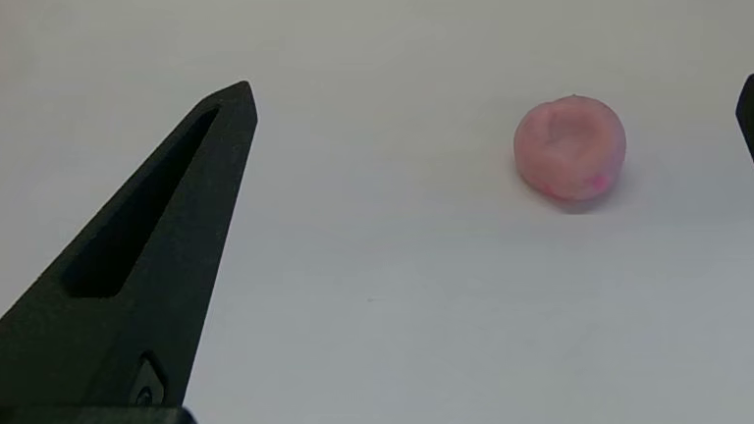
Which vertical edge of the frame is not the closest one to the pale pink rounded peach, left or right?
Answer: left
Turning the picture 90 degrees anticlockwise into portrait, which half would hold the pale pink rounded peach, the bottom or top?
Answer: top
